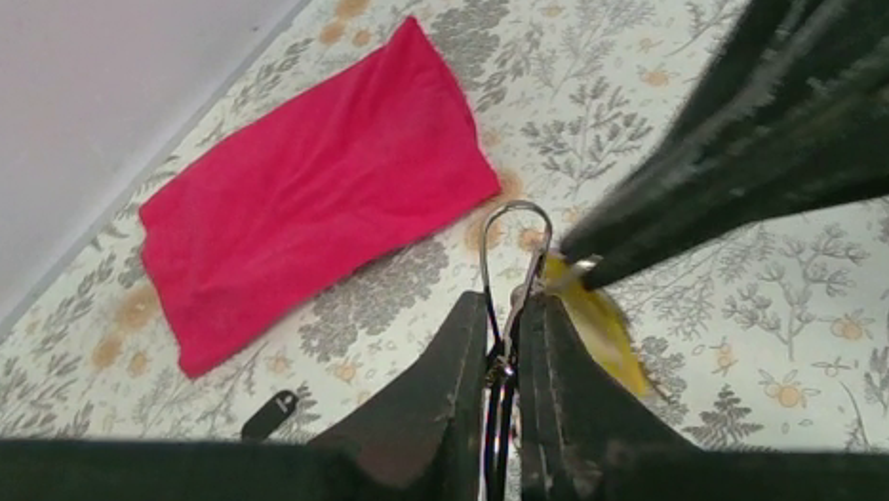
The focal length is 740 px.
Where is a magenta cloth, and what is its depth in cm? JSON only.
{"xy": [360, 166], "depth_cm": 61.1}
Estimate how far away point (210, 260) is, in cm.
59.1
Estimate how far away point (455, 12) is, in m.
0.707
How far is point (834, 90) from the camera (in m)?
0.103
